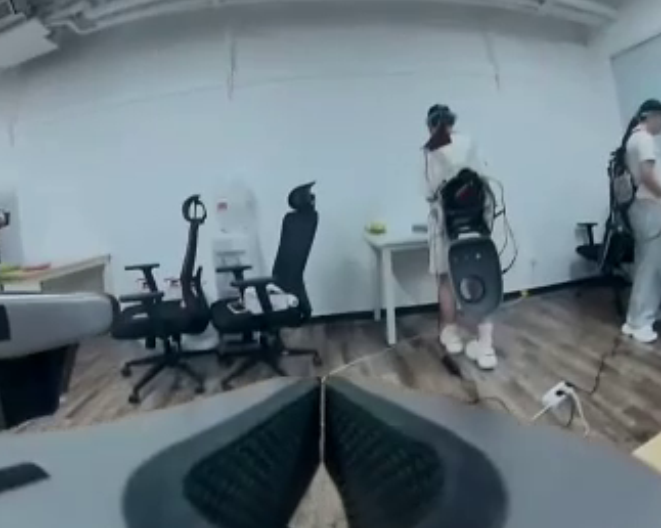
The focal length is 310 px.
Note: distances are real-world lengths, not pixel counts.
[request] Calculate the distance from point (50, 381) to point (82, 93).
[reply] 11.2 feet
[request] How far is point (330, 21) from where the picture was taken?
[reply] 7.2 feet
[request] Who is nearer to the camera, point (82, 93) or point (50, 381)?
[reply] point (50, 381)
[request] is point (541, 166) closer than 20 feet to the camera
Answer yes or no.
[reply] yes
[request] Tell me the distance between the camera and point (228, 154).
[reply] 7.7 feet
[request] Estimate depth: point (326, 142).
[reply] 7.8 feet
